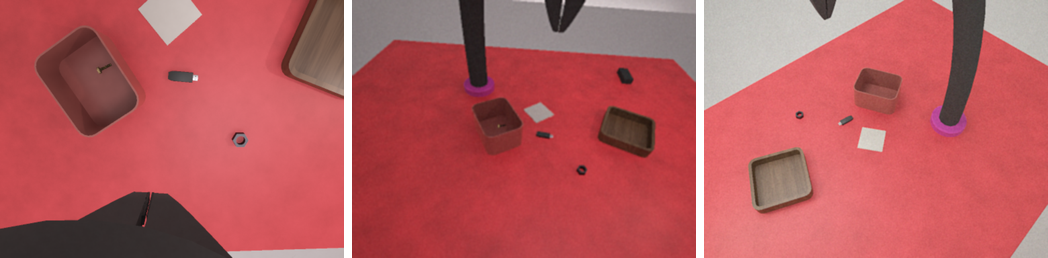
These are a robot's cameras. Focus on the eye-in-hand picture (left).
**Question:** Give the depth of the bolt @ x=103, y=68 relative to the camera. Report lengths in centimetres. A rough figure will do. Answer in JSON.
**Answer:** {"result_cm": 35}

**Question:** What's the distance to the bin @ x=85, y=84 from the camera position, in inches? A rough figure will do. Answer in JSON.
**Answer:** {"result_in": 14}

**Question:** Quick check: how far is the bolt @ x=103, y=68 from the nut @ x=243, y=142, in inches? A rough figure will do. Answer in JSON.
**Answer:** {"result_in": 9}

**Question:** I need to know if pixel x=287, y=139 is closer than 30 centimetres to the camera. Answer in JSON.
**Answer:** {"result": false}

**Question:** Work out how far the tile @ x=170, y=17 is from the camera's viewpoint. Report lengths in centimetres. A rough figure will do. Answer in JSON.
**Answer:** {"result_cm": 35}

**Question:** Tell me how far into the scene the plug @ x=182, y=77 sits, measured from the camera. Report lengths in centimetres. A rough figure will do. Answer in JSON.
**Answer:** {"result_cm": 35}

